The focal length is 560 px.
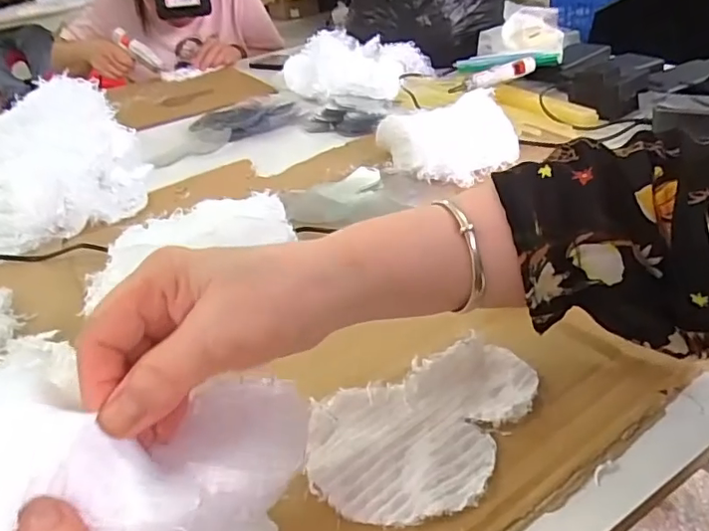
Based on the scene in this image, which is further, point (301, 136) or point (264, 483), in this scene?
point (301, 136)

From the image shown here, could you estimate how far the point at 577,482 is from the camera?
11.67 inches

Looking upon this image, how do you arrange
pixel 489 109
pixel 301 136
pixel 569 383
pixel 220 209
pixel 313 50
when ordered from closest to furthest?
pixel 569 383 < pixel 220 209 < pixel 489 109 < pixel 301 136 < pixel 313 50

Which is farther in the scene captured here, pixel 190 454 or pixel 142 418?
pixel 190 454

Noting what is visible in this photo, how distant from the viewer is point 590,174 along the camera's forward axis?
281 mm

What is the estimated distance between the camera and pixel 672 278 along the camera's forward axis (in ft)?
0.924

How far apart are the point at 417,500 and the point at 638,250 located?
0.169m

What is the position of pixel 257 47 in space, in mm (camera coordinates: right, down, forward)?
(-261, -594, 1506)

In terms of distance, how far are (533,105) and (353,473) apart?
0.601 metres

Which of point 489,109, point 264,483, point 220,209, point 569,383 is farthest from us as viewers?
point 489,109

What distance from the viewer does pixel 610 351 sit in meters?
0.362

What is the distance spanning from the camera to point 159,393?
0.230m

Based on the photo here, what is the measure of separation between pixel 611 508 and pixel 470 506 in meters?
0.071

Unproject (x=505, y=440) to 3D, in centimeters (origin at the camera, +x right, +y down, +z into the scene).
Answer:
(8.5, 9.7, 31.8)

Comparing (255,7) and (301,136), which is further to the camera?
(255,7)

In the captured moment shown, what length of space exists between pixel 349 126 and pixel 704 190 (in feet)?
1.927

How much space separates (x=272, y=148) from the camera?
32.55 inches

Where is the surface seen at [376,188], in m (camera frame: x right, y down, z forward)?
(0.025, -0.084, 0.605)

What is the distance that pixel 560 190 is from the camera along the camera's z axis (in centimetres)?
28.6

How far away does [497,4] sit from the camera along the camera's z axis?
984 mm

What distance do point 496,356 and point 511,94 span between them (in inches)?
21.24

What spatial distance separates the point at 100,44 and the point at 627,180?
1294 mm

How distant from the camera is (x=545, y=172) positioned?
11.52 inches
